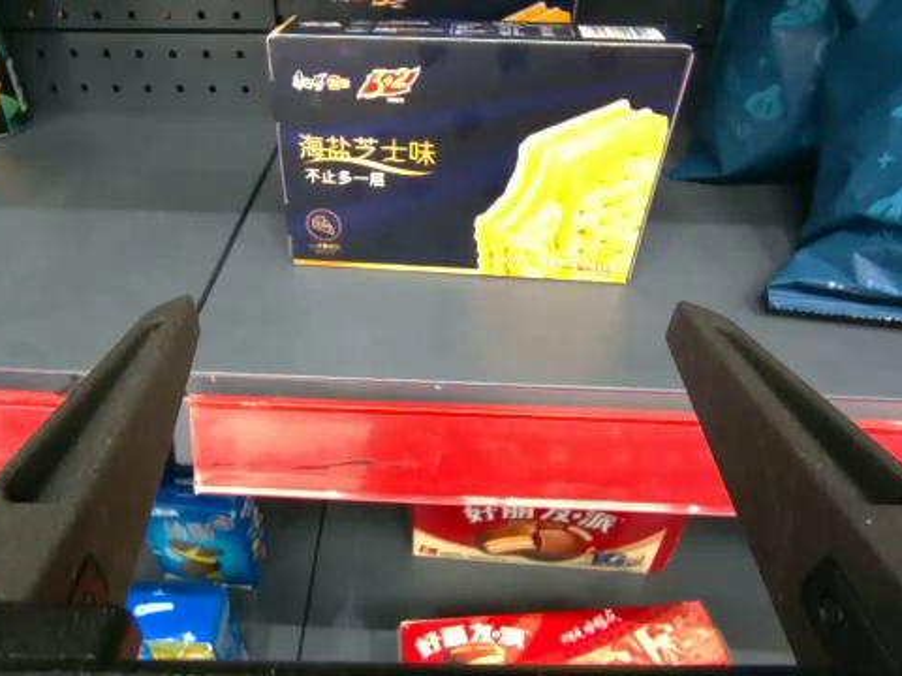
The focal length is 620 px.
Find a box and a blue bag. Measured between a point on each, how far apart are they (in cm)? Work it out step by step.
Box: at (474, 132), depth ~ 28.1 cm
Blue bag: at (895, 260), depth ~ 27.1 cm
Difference across the image ~ 19.6 cm
Depth difference = 28.1 - 27.1 = 1.0 cm
Distance = sqrt(difference across the image**2 + depth difference**2) = sqrt(19.6**2 + 1.0**2) = 19.6 cm
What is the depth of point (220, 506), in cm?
55.0
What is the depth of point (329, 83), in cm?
26.8
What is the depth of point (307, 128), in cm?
28.1
